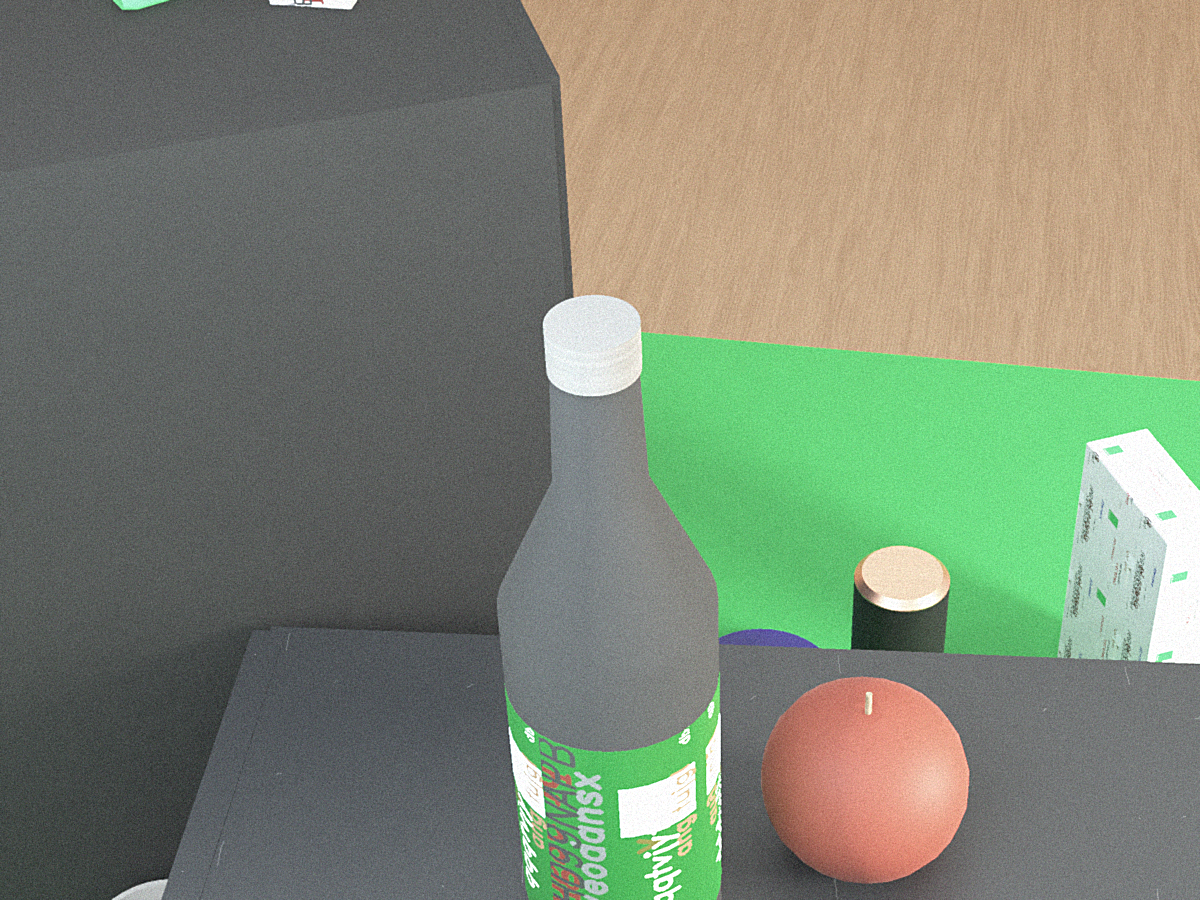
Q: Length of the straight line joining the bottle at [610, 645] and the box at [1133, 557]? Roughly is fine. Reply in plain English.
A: That's roughly 54 centimetres.
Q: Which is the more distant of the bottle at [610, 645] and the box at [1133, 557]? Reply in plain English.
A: My answer is the box.
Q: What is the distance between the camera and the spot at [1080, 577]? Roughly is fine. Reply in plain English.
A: About 119 centimetres.
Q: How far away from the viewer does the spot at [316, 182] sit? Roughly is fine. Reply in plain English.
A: Maybe 82 centimetres.
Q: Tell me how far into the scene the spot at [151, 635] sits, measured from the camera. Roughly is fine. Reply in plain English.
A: About 95 centimetres.
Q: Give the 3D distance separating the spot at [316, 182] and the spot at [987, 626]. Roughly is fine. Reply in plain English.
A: My estimate is 62 centimetres.
